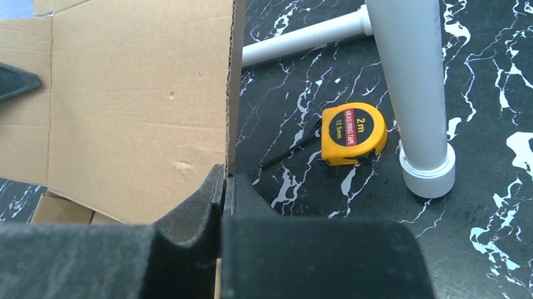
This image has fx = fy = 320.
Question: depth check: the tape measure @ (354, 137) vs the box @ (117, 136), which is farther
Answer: The tape measure.

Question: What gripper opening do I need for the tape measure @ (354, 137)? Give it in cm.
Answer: 5.7 cm.

